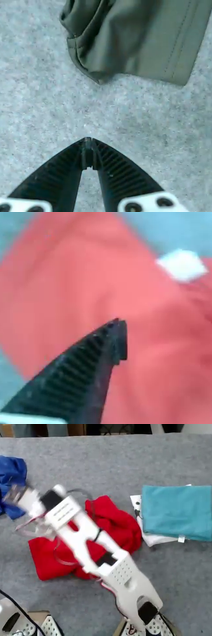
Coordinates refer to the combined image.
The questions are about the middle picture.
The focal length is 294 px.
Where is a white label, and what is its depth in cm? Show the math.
Location: (183, 264)
Edge pixels: (168, 274), (198, 255)
Span in pixels = √((198 − 168)² + (274 − 255)²) = 36 px
Real span ≈ 2.1 cm
Depth = focal length × real span ÷ span in pixels = 294 × 2.1 ÷ 36 = 17.1 cm
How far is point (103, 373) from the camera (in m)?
0.105
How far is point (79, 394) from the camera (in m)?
0.089
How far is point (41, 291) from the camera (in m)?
0.181
